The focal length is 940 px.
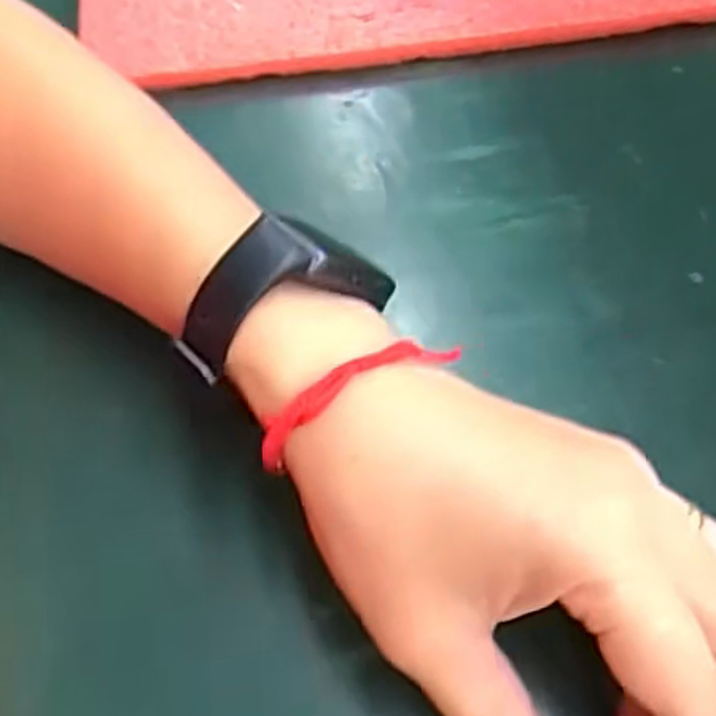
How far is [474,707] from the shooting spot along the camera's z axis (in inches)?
8.65

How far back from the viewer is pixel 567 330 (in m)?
0.312

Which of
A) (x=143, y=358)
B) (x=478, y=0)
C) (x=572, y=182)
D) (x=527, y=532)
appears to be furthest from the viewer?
(x=478, y=0)

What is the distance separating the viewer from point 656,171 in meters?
0.340

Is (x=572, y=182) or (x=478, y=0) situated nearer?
(x=572, y=182)

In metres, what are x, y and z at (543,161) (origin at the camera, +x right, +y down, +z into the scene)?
(0.068, -0.072, 0.340)

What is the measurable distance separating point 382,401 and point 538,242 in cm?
13.1

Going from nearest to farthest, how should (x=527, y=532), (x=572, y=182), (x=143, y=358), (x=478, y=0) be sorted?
(x=527, y=532)
(x=143, y=358)
(x=572, y=182)
(x=478, y=0)

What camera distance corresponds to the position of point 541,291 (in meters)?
0.317

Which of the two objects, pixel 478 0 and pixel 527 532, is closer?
pixel 527 532

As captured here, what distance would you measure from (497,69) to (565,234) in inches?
3.17

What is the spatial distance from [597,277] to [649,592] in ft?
0.486

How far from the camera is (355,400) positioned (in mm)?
222

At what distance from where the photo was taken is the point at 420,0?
376mm

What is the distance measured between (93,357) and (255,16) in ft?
0.535

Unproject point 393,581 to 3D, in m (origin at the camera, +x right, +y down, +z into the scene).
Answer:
(0.008, 0.050, 0.211)

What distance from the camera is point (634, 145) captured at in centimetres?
34.2

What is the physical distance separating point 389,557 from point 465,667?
3.2 cm

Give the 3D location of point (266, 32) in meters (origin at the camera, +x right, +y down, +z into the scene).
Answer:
(-0.036, -0.130, 0.376)

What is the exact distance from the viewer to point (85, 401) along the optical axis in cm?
30.3

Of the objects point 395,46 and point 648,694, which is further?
point 395,46

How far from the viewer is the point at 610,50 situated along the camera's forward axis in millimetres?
366

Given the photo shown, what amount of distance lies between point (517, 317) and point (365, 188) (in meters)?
0.077
